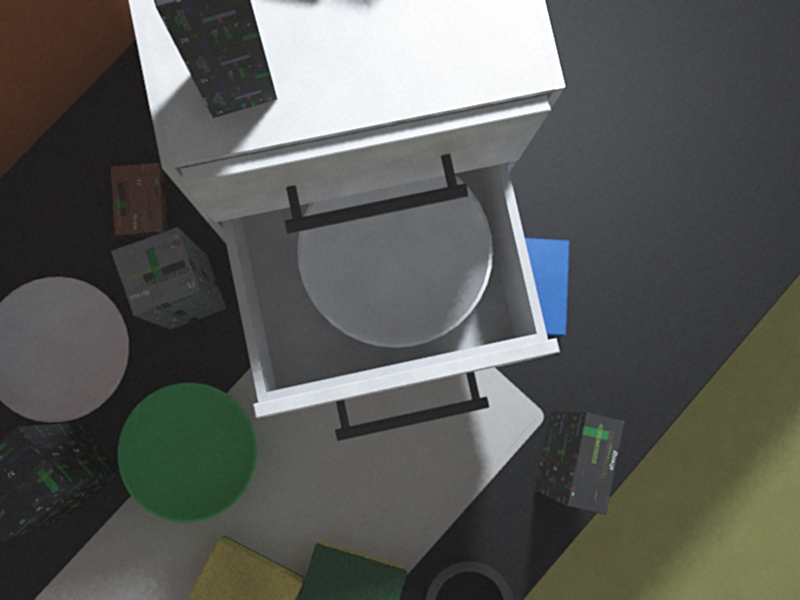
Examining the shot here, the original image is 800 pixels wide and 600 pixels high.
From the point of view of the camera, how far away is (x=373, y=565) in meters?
1.09

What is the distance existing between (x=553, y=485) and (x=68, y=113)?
699 millimetres

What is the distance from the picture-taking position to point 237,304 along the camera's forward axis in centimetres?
114.5

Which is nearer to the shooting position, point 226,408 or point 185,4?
point 185,4

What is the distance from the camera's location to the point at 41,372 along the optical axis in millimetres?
1125

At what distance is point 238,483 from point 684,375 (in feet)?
1.73

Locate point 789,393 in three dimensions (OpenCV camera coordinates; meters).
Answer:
(0.778, 0.187, 1.976)

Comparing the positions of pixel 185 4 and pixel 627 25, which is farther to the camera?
pixel 627 25

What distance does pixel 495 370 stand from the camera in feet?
3.77

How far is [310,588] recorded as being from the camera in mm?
1086

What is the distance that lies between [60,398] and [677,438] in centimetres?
126.6

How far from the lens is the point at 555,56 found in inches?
27.26

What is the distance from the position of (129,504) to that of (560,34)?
0.75 meters

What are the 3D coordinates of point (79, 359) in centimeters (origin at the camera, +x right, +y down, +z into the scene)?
(-36.5, 6.8, 112.8)

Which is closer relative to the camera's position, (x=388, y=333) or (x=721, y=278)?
(x=388, y=333)

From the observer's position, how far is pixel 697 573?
193.3 cm

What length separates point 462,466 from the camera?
113.5 cm

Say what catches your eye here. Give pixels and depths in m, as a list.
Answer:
- bowl [60,349]: 1.128 m
